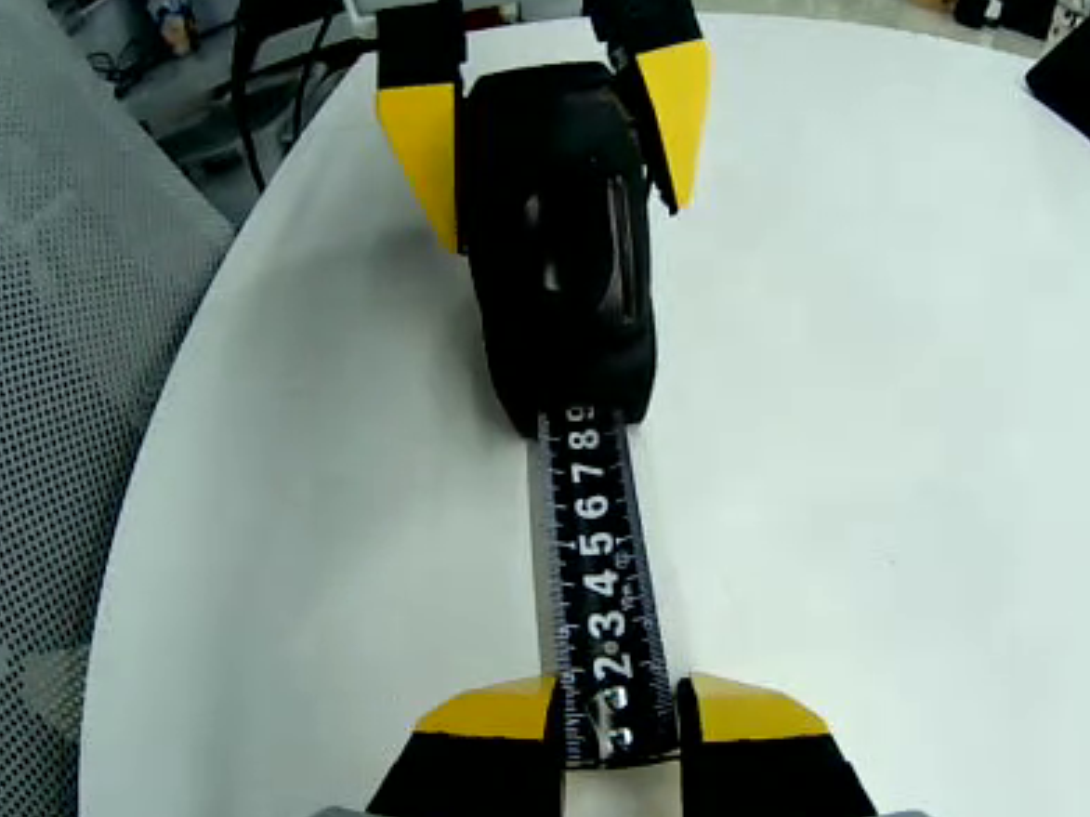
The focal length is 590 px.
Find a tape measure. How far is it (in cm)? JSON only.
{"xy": [603, 625], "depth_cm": 12.3}
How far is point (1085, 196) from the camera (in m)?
0.263
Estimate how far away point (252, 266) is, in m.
0.231
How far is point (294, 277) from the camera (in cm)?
22.3
